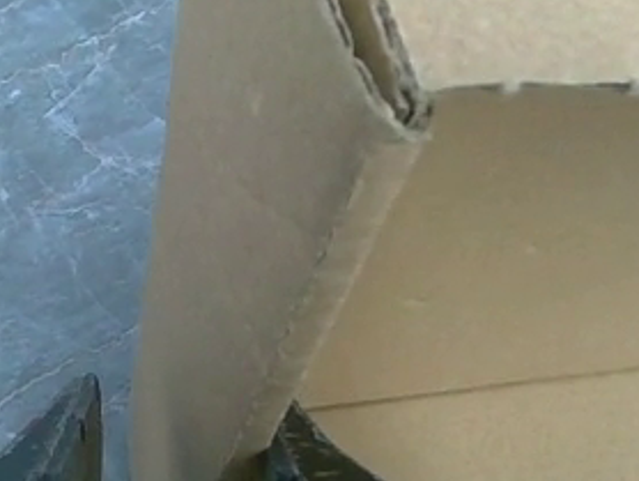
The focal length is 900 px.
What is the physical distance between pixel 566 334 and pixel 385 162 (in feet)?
0.59

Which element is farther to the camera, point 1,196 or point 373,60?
point 1,196

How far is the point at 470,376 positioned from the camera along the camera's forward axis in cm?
25.2

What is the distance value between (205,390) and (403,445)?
5.09 inches

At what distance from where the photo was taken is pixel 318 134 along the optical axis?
0.08 meters

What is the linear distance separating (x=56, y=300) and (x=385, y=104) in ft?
0.64

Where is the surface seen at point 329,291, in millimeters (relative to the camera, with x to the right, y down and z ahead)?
(1, 5, 86)

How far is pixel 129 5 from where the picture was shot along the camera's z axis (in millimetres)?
300

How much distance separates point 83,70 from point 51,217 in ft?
0.18

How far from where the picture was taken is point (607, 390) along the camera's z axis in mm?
270

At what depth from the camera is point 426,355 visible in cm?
23.4

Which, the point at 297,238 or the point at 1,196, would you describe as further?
the point at 1,196

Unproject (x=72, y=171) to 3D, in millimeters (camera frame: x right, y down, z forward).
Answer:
(-75, -21, 266)

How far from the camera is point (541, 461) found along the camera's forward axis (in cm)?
25.7

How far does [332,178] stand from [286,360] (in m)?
0.03

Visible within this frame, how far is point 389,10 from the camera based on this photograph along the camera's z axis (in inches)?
2.87

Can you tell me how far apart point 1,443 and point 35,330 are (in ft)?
0.11

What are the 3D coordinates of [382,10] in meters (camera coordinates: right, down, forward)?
(0.005, -0.018, 0.072)

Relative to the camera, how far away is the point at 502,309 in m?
0.22

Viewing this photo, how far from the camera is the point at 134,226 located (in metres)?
0.26
